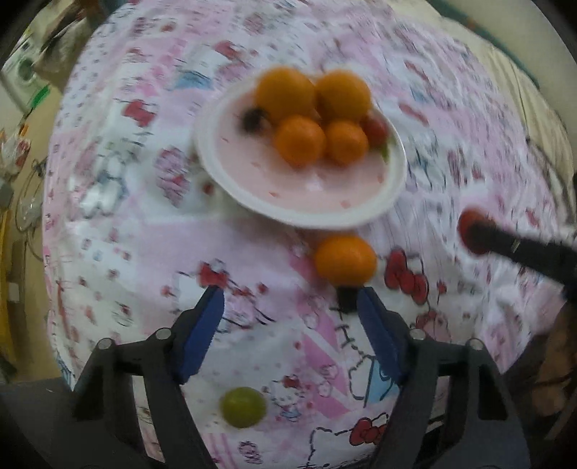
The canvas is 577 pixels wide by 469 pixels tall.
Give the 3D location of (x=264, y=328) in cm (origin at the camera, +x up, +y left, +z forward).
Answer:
(-6.9, 1.8, 14.7)

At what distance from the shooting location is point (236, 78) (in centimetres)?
20.9

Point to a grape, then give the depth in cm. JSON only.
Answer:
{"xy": [242, 407], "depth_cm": 10.6}

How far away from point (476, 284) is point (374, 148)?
0.180m

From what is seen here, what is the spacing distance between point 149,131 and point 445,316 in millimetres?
324

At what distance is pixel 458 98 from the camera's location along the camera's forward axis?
248 millimetres

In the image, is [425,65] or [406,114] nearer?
[406,114]

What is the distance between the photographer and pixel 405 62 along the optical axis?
27.6 cm

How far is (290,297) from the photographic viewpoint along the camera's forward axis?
158mm

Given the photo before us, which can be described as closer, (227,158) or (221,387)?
(221,387)

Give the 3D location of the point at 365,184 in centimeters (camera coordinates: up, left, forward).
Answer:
(4.4, -6.9, 19.3)

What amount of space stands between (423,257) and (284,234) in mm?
131

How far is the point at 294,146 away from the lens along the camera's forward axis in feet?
0.560

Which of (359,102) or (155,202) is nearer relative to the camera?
(155,202)

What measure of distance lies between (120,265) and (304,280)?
0.144 m

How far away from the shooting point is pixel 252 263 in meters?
0.161

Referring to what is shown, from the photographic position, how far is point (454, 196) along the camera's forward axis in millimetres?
206

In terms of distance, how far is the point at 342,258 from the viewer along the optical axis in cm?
14.5
